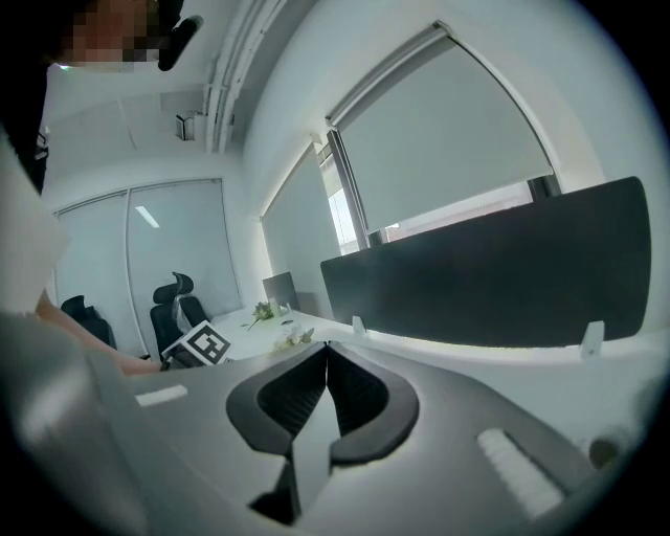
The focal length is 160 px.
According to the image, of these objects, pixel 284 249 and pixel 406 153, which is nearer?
pixel 406 153

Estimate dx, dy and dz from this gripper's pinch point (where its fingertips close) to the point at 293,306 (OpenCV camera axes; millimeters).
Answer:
(-229, 198, 825)

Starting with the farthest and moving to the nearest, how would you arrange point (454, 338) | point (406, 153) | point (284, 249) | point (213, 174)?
point (213, 174) > point (284, 249) > point (406, 153) > point (454, 338)

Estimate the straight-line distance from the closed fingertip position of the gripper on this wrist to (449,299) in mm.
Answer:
269

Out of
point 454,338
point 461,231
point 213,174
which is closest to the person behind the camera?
point 461,231

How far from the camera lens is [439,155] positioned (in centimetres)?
39.4

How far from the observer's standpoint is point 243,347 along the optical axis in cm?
54.8

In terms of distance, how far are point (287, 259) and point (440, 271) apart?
1.200m

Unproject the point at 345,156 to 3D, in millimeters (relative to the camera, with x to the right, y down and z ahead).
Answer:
(67, -540, 696)

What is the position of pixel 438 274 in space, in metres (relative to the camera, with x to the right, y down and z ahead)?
(0.197, 0.018, 0.262)

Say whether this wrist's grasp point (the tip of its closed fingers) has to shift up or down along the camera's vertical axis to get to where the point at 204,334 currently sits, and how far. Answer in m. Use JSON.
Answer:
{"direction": "down", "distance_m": 0.049}

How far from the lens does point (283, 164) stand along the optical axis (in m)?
0.983

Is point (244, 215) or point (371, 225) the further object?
point (244, 215)

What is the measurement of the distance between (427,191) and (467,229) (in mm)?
334

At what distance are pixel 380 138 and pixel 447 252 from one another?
57.6 cm

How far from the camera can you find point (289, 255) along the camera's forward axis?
1.266 m

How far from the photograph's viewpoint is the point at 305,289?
3.763 ft

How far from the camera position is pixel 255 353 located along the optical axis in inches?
18.88

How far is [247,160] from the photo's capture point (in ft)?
4.788

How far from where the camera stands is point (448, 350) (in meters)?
0.268

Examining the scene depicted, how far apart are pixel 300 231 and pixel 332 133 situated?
62.8 centimetres

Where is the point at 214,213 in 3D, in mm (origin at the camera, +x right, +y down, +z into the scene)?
(-1351, -595, 1514)

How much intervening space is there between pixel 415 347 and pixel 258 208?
1.751m

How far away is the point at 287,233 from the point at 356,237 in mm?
674

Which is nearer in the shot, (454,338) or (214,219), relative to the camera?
(454,338)

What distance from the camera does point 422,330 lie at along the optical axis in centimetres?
30.9

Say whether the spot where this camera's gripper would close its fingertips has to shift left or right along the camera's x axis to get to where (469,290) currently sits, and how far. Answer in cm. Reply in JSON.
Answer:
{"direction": "right", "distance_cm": 24.3}
